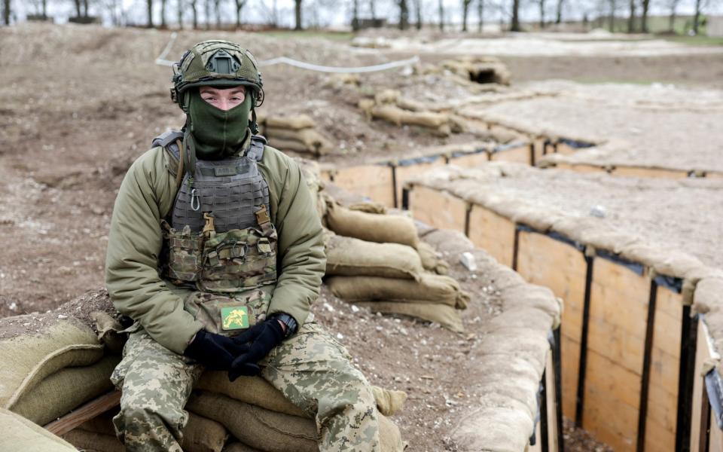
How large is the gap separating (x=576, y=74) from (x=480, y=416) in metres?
22.3

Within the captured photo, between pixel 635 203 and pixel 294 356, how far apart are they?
237 inches

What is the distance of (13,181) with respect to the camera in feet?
25.5

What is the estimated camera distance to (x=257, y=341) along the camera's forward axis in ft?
8.27

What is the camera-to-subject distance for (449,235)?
6.14m

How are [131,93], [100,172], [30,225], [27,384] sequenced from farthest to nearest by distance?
[131,93] > [100,172] > [30,225] > [27,384]

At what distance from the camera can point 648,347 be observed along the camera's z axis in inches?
215

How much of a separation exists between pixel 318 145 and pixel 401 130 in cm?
263

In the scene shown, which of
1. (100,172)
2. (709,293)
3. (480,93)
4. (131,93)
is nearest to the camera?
(709,293)

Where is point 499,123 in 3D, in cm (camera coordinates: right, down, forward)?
(276, -205, 1353)

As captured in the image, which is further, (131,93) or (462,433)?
(131,93)

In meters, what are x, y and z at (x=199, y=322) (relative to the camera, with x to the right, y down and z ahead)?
(-0.61, 0.36, 2.55)

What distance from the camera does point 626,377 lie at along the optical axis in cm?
575

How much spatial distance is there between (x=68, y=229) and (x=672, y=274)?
521 centimetres

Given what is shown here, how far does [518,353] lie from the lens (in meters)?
4.17

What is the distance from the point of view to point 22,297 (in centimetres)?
412

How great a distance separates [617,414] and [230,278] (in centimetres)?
447

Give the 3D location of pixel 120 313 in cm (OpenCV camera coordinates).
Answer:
(-104, 38, 293)

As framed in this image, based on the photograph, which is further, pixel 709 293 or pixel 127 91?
pixel 127 91

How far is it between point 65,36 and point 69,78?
4.99 m

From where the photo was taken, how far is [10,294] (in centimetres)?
414

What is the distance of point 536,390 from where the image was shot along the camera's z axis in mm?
3822

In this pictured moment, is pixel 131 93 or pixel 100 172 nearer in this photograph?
pixel 100 172
